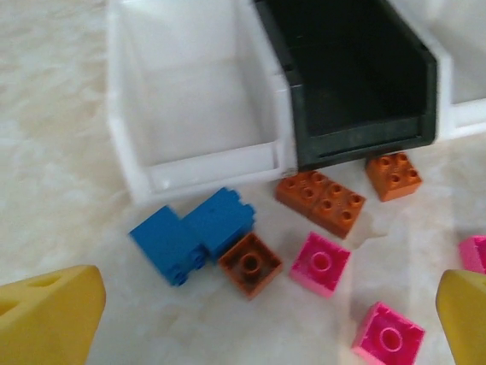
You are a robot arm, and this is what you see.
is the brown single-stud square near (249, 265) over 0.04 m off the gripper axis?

Yes.

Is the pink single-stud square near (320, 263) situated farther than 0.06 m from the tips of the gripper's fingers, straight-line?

Yes.

